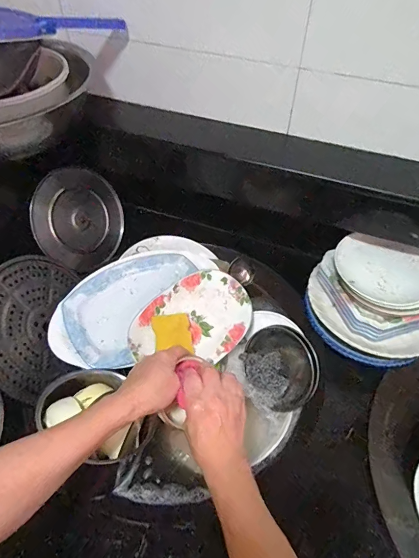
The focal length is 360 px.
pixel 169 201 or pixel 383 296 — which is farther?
pixel 169 201

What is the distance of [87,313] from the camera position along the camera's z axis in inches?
26.69

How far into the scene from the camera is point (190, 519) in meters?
0.537

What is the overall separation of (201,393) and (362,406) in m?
0.326

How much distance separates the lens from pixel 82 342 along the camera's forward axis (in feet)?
2.150

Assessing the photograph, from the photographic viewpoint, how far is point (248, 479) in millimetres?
415

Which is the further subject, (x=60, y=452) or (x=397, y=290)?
(x=397, y=290)

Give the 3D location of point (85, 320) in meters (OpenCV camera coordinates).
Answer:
(-0.230, 0.078, 0.672)

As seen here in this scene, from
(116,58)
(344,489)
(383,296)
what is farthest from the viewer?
(116,58)

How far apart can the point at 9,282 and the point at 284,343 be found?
51.3 centimetres

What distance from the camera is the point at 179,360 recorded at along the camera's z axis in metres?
0.528

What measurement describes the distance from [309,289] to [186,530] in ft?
1.465

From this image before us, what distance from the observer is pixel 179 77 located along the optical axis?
69.6 centimetres

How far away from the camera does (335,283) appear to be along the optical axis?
67.0cm

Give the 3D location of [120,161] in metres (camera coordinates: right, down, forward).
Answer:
(-0.187, -0.249, 0.769)

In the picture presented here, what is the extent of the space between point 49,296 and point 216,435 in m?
0.448

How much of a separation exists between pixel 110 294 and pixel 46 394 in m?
0.216

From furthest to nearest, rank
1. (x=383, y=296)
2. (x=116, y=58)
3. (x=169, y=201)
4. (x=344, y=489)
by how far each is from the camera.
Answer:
(x=169, y=201), (x=116, y=58), (x=383, y=296), (x=344, y=489)

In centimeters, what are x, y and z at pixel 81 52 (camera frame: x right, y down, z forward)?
(-23.0, -40.7, 65.4)

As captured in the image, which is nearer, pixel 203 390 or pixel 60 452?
pixel 60 452

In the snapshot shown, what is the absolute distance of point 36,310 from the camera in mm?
683

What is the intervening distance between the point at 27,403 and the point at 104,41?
0.649 meters

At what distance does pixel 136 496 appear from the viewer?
558 mm
